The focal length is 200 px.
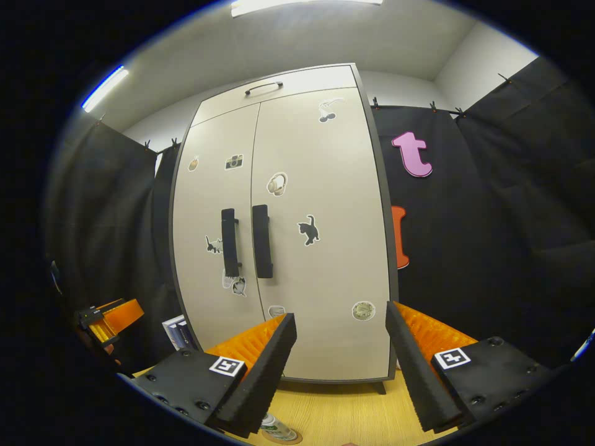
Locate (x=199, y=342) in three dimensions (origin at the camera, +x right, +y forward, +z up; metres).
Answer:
(-0.320, 0.439, -0.393)

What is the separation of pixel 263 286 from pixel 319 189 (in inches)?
9.78

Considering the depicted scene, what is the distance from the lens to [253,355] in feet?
0.276

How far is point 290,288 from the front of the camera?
14.65 inches

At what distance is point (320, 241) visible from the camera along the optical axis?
1.191 ft

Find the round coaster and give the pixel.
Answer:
(295, 437)

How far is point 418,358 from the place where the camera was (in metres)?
0.059

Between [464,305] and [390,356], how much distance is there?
703 mm

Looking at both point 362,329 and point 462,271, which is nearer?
point 362,329

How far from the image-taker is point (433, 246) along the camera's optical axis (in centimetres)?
73.8

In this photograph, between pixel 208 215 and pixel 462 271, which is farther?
pixel 462 271

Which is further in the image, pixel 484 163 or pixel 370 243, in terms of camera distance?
pixel 484 163

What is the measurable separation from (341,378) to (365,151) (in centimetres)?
59.1

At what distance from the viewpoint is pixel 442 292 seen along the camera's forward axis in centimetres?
70.3

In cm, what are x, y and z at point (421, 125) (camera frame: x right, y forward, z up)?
(62.3, 78.0, 60.7)

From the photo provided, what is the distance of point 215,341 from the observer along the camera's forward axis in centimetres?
41.6

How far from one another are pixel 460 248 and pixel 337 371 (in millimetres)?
796

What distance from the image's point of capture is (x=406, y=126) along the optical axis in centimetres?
80.4
